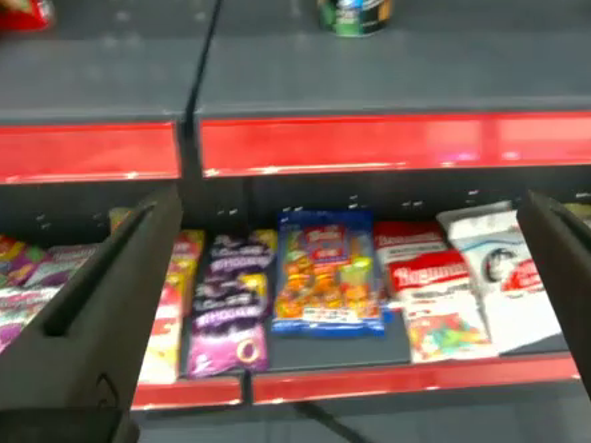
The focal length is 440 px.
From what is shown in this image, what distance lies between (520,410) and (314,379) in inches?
24.51

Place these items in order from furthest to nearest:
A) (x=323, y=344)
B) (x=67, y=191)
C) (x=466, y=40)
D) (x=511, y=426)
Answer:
1. (x=511, y=426)
2. (x=67, y=191)
3. (x=323, y=344)
4. (x=466, y=40)

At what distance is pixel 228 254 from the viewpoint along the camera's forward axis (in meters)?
0.73

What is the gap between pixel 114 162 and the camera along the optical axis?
321 mm

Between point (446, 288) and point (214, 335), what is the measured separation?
1.139 ft

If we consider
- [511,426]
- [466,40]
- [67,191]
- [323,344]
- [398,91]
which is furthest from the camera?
[511,426]

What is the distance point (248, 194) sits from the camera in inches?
29.33

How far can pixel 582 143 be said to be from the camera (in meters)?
0.32

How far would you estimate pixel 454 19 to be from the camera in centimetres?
43.7

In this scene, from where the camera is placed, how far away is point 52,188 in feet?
2.40

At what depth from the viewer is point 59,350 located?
7.7 cm

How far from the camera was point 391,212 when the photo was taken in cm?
79.1

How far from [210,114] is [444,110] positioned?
16.8 centimetres

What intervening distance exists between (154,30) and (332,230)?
1.361ft

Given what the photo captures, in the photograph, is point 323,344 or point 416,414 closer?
point 323,344

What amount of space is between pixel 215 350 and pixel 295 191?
0.29 meters

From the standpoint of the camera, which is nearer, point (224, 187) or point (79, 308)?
point (79, 308)

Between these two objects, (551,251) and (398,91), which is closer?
(551,251)

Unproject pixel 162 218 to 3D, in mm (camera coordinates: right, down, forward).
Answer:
(-34, -1, 112)

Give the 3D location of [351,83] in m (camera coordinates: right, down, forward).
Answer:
(0.044, -0.107, 0.337)

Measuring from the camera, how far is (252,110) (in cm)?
30.9

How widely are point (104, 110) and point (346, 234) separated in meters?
0.48

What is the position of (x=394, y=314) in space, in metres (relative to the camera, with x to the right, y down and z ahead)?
(0.150, 0.141, 0.650)
